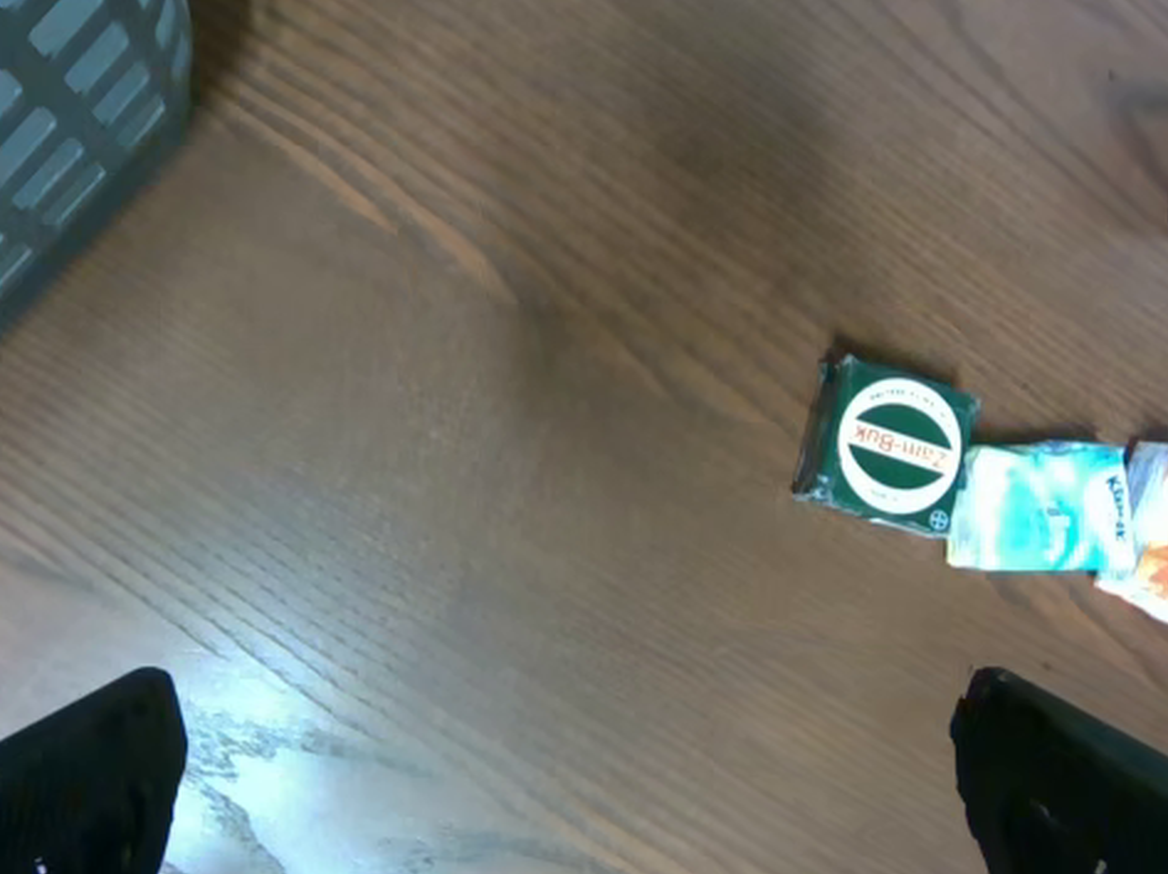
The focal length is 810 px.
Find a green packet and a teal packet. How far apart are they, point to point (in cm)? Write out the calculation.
Green packet: pixel (892, 420), depth ≈ 33.1 cm
Teal packet: pixel (1040, 519), depth ≈ 33.2 cm
Offset in the image plane ≈ 7.5 cm
Depth offset = 33.2 - 33.1 = 0.1 cm
Total distance = √(offset in the image plane² + depth offset²) = √(7.5² + 0.1²) = 7.5 cm
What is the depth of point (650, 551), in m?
0.338
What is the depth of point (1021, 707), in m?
0.083
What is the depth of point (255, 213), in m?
0.325
